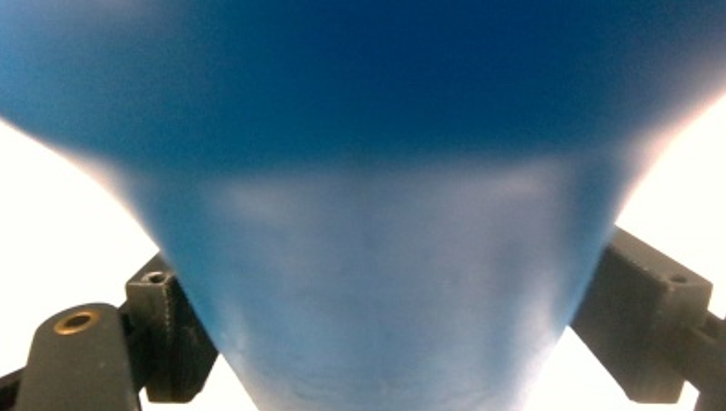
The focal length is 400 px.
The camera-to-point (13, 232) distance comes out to two hundred thirteen millimetres.
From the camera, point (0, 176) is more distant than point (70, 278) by fifty-four millimetres.
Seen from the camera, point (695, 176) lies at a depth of two hundred twelve millimetres.
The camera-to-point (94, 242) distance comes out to two hundred five millimetres.
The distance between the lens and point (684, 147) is two hundred twenty-six millimetres.
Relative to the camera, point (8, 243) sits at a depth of two hundred eight millimetres.
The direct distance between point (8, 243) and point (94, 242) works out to forty-nine millimetres.
